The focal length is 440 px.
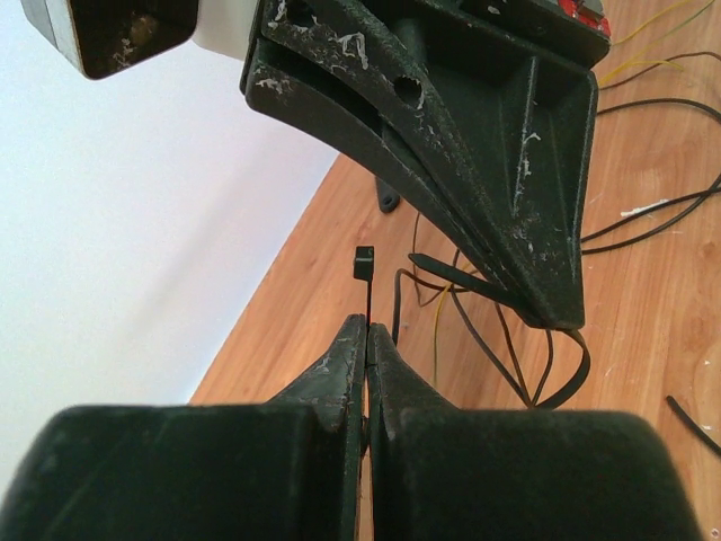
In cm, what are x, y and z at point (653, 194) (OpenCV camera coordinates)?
(17.3, -4.8, 26.3)

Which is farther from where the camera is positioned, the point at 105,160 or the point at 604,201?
the point at 105,160

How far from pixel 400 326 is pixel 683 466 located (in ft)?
0.64

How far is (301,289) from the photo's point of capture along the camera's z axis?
1.537 feet

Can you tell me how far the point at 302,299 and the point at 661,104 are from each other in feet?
1.12

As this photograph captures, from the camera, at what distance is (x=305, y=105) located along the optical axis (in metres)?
0.13

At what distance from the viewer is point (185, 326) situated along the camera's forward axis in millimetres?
497

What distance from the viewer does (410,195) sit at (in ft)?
0.44

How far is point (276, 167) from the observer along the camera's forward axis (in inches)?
23.08

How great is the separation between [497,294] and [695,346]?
0.14 m

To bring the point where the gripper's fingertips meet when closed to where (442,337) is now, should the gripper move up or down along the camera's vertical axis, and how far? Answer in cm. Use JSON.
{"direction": "down", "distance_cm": 2.5}

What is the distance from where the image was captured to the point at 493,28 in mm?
121

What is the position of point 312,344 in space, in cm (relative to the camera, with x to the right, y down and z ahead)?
(-4.9, 6.2, 39.5)

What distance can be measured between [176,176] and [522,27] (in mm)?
458

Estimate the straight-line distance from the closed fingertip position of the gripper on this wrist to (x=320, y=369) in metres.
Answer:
0.05

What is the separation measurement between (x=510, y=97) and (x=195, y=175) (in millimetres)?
456

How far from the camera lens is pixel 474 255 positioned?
0.423 feet

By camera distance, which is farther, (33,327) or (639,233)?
(33,327)

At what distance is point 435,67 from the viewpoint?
128 mm

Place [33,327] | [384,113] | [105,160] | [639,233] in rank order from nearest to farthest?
1. [384,113]
2. [639,233]
3. [33,327]
4. [105,160]

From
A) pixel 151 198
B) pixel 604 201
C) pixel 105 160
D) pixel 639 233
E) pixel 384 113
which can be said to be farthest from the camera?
pixel 151 198

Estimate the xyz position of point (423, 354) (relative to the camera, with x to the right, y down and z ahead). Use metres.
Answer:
(0.038, 0.055, 0.305)

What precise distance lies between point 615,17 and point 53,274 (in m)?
0.58

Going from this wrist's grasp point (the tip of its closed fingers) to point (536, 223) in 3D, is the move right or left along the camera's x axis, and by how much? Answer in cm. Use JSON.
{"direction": "right", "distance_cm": 4.9}

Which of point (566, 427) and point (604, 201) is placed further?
point (604, 201)

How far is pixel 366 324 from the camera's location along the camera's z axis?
139 millimetres

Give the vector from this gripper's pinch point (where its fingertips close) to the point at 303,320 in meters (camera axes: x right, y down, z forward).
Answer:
(-0.061, 0.026, 0.278)
